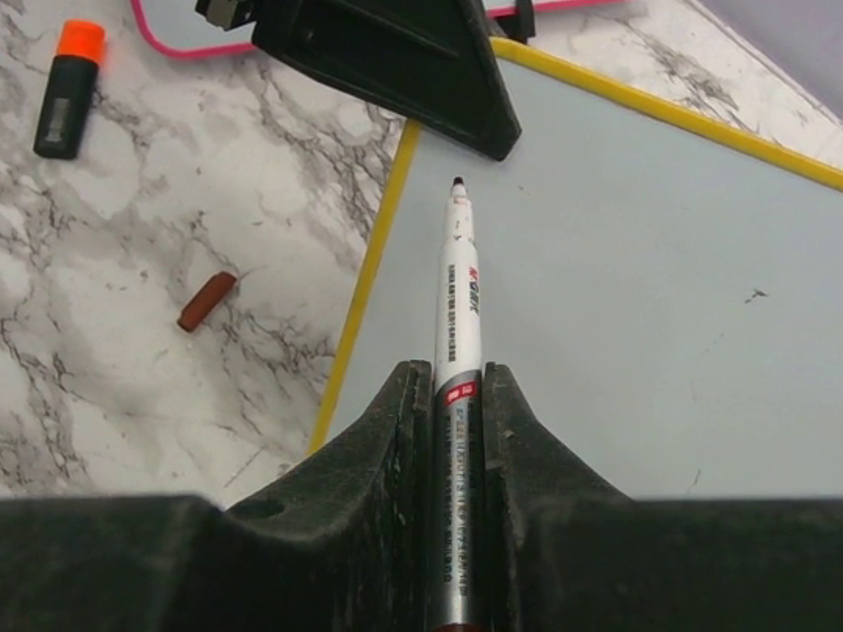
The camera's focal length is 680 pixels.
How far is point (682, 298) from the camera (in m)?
0.254
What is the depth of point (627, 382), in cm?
27.0
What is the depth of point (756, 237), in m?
0.241
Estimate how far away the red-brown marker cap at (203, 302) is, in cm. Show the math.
Actual size: about 4.2 cm
Endpoints: (181, 327), (229, 273)
Apparent size = sqrt((229 - 181)^2 + (327 - 273)^2) = 72 px
Depth = focal length * actual size / apparent size = 680 * 4.2 / 72 = 39.7 cm
